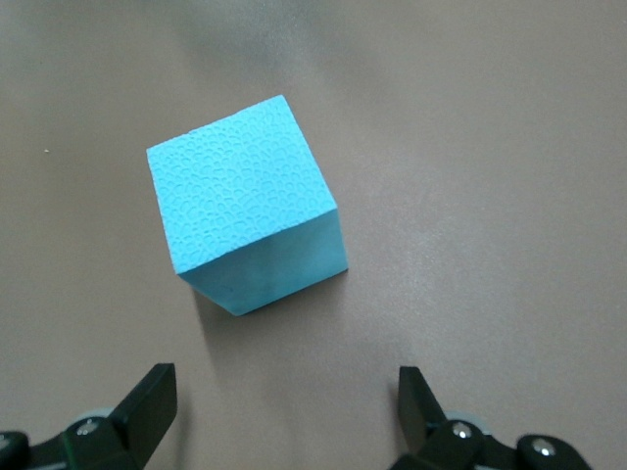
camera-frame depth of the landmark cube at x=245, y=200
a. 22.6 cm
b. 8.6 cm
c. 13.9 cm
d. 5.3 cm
c. 13.9 cm

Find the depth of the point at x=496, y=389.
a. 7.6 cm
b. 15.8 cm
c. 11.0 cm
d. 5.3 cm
b. 15.8 cm

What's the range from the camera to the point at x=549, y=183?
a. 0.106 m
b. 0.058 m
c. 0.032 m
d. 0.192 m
d. 0.192 m

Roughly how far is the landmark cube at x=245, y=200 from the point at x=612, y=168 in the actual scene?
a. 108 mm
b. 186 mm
b. 186 mm

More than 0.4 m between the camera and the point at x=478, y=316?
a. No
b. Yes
a. No

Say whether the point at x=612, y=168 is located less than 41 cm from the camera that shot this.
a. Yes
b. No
a. Yes

